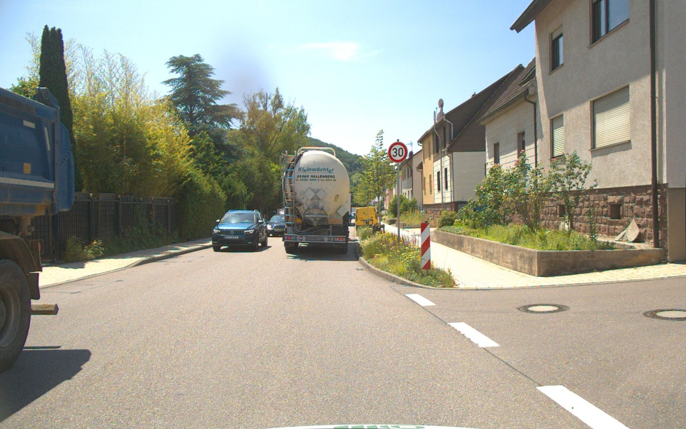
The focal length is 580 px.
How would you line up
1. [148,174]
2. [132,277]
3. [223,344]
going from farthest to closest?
[148,174], [132,277], [223,344]

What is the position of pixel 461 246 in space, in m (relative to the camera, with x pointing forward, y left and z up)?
(21.39, -4.20, -1.25)

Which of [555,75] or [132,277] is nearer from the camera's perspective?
[132,277]

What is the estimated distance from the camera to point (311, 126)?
6950 cm

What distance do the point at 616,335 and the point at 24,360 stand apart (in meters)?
6.50

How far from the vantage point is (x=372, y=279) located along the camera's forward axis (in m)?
13.8

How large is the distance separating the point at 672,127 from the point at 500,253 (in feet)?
17.4

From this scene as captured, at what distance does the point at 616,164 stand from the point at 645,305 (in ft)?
22.8

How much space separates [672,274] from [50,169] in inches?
424

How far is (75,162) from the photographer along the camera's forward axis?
276 inches

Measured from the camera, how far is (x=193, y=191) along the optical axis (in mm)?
28434

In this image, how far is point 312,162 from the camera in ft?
68.0

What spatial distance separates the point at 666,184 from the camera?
12.3 m

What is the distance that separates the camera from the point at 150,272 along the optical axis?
15.8m

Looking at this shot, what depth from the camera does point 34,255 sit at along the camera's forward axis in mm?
6534

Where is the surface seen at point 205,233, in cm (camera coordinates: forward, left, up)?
(3208, 793, -120)

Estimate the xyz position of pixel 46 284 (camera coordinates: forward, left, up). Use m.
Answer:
(6.30, 3.30, -0.76)

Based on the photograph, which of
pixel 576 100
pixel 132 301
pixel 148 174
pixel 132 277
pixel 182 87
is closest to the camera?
pixel 132 301

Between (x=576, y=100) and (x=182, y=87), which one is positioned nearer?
(x=576, y=100)

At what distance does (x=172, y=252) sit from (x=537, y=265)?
14026 mm

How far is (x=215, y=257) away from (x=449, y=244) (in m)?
9.64

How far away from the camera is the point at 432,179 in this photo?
47.8 meters

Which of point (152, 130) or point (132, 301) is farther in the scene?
point (152, 130)
